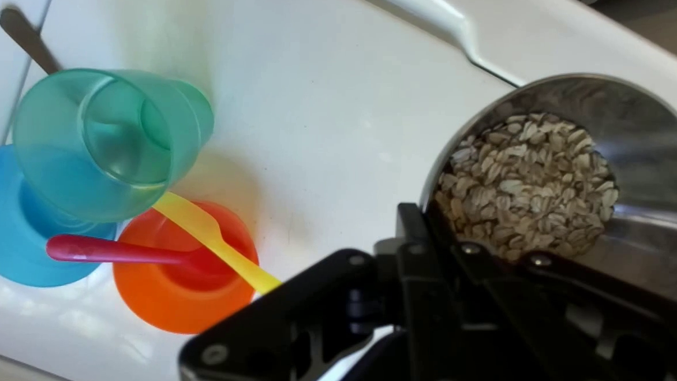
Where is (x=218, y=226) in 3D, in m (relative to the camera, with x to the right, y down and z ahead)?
(-0.100, 0.029, 0.352)

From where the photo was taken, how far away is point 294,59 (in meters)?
0.36

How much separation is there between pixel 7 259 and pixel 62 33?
207mm

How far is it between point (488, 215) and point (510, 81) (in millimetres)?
220

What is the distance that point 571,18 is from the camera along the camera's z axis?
0.36 metres

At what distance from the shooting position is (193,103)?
33.5cm

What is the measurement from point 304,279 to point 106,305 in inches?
14.82

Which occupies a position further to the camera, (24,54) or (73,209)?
(24,54)

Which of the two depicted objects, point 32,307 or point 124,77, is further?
point 32,307

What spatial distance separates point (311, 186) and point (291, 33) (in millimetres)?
133

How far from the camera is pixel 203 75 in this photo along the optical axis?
0.36 metres

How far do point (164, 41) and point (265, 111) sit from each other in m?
0.10

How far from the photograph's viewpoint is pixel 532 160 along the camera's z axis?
0.635 feet

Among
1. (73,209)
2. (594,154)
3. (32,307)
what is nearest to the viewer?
(594,154)

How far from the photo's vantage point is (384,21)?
35.6cm

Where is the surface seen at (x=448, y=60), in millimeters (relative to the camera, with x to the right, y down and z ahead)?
(95, -113, 365)

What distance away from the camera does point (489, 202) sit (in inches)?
7.81

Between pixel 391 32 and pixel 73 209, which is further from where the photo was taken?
pixel 391 32

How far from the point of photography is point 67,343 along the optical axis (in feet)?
1.36

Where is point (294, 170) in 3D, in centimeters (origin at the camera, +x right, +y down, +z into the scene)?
(-4.0, -1.8, 38.3)

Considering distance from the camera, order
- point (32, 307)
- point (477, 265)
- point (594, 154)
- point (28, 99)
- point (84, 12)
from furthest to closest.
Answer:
1. point (32, 307)
2. point (84, 12)
3. point (28, 99)
4. point (594, 154)
5. point (477, 265)

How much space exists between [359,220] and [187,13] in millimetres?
231

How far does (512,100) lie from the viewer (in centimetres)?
16.9
